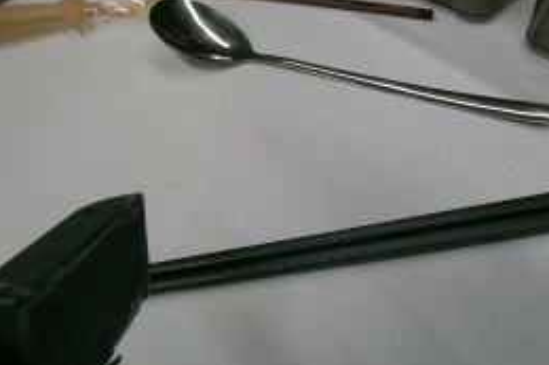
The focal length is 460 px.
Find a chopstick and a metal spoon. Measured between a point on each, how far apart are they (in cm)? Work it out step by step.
Chopstick: at (537, 214), depth ≈ 14.6 cm
Metal spoon: at (195, 28), depth ≈ 20.9 cm
Difference in the image plane ≈ 14.8 cm
Depth difference = 20.9 − 14.6 = 6.3 cm
Total distance = √(difference in the image plane² + depth difference²) = √(14.8² + 6.3²) = 16.1 cm
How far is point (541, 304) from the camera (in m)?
0.13
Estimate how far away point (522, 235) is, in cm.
14.3
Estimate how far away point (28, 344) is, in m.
0.05
